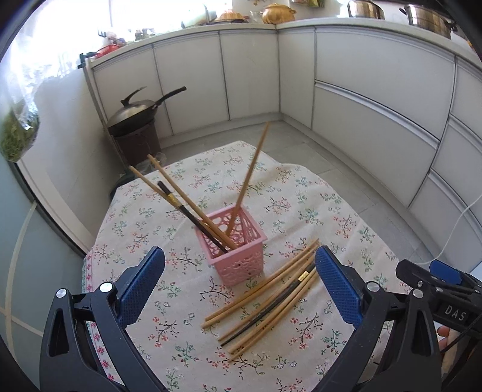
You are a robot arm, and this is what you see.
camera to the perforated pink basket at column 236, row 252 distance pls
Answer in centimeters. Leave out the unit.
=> 21
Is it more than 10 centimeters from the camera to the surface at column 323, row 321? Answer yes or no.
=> Yes.
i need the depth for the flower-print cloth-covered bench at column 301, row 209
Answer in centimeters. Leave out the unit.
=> 37
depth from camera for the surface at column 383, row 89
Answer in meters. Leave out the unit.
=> 0.46
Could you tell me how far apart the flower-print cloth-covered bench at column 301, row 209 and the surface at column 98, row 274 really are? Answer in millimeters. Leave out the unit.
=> 459
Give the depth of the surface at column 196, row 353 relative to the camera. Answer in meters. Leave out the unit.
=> 0.19
